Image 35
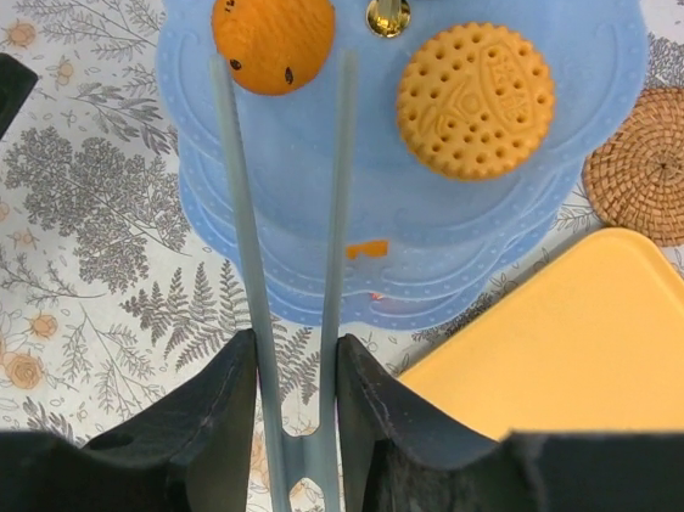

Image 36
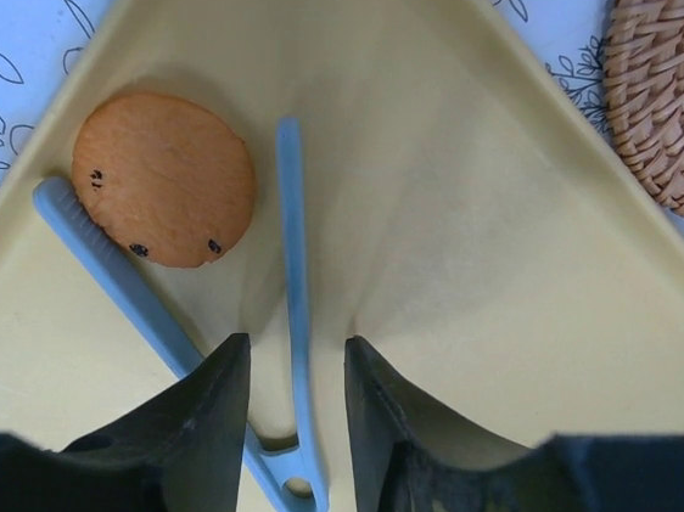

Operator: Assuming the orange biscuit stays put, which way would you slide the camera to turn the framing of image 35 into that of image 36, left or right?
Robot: Right.
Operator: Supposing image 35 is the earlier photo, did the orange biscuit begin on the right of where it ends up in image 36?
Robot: Yes.
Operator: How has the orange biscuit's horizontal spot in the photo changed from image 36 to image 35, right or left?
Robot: Right.
